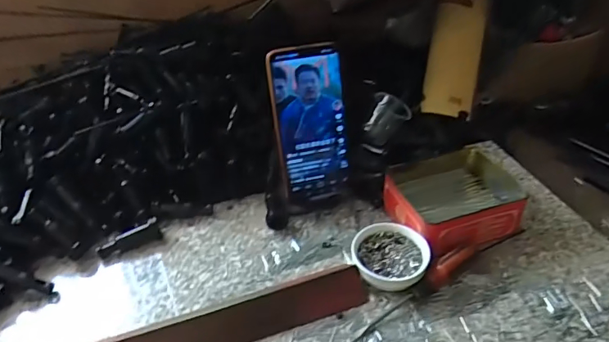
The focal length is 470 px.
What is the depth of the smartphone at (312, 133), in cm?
50.3
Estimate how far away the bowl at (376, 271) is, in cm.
45.6
